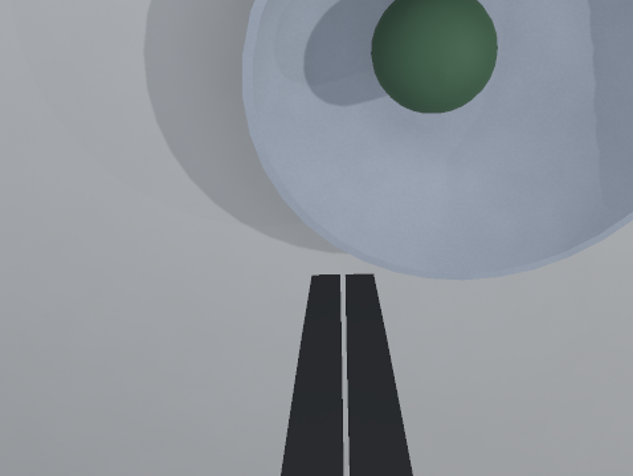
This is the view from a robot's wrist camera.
Give me the range from the camera to the ball at (435, 49).
Answer: 17.1 cm from the camera.
Say whether the point at (588, 464) sits closer to the lens than the point at (152, 289) does. Yes or no?
Answer: No
Along the viewing direction, how far away is the bowl at (558, 98)?
Answer: Somewhere near 21.8 cm.
which one closer to camera, the point at (102, 93) or the point at (54, 238)?
Answer: The closer one is the point at (102, 93).
Camera-wise, the point at (562, 36) or the point at (457, 60), which is closer?
Answer: It looks like the point at (457, 60) is nearer.
